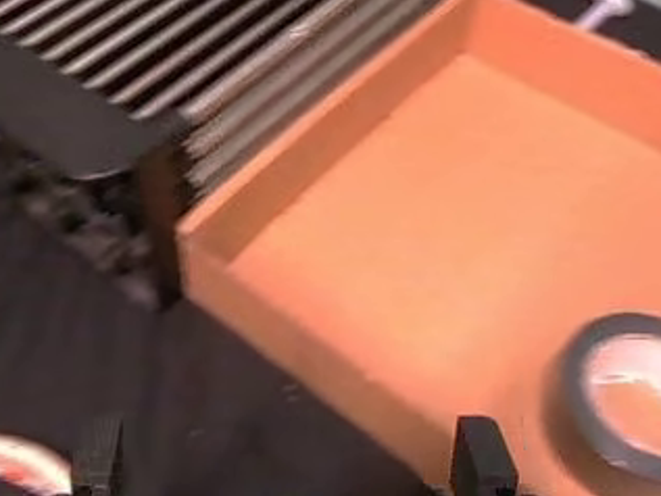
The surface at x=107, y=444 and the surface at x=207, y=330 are 5 inches apart.
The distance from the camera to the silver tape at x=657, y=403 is 12 inches.
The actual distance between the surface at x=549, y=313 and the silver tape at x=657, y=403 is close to 2 inches.
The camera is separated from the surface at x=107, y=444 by 7 inches.
